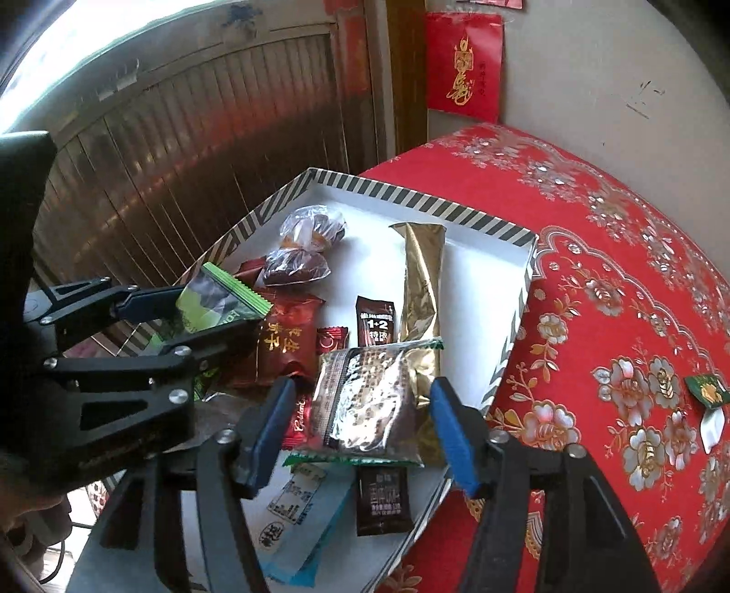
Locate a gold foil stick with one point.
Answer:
[422,282]

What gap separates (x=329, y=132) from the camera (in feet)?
1.561

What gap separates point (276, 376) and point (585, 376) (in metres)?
0.207

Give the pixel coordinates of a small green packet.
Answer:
[707, 390]

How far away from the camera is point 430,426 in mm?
125

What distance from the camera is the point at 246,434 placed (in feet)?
0.247

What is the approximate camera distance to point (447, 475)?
0.111m

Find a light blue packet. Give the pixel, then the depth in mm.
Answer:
(301, 520), 100 mm

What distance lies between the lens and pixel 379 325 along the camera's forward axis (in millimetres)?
182

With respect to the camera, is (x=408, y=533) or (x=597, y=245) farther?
(x=597, y=245)

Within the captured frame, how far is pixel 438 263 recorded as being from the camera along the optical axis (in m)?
0.174

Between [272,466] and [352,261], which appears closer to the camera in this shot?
[272,466]

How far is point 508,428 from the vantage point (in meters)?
0.141

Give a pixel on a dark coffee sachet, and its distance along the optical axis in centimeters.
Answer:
(375, 321), 18.4 centimeters

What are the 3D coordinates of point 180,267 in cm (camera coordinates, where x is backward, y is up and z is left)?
(-41.2, 6.9, 31.5)

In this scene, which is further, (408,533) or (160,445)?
(408,533)

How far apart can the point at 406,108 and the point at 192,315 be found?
0.619 meters

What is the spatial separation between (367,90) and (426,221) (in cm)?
44.9

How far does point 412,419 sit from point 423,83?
0.676 m

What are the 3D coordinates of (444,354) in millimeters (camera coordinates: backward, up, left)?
(-171, -30, -52)

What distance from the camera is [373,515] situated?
104mm
